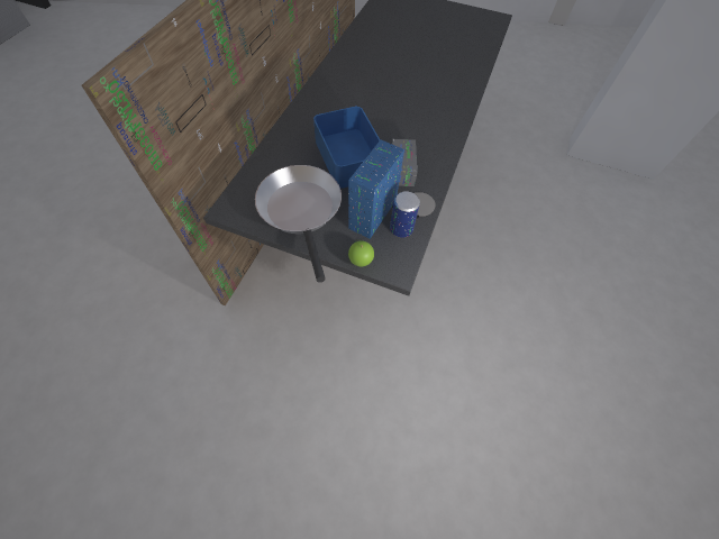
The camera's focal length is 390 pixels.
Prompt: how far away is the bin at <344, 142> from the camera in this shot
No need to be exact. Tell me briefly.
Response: The depth of the bin at <344, 142> is 1.27 meters.

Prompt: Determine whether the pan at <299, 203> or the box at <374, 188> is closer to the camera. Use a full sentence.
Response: In the comparison between the pan at <299, 203> and the box at <374, 188>, the closer to the camera is the box.

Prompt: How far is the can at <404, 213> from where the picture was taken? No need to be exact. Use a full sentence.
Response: From the lens, the can at <404, 213> is about 0.99 meters away.

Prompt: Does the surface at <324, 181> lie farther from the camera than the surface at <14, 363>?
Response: no

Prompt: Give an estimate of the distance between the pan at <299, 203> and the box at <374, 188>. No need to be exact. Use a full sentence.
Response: Measured in 3D, the distance from the pan at <299, 203> to the box at <374, 188> is 0.30 meters.

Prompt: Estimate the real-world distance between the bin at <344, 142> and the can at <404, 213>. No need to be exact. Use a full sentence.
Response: The real-world distance between the bin at <344, 142> and the can at <404, 213> is approximately 0.42 meters.

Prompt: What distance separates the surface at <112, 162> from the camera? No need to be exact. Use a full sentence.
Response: Along the camera's viewing axis, the surface at <112, 162> is 2.09 meters out.

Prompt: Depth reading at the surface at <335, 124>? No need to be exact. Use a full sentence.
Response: The surface at <335, 124> lies at roughly 1.25 meters from the camera.

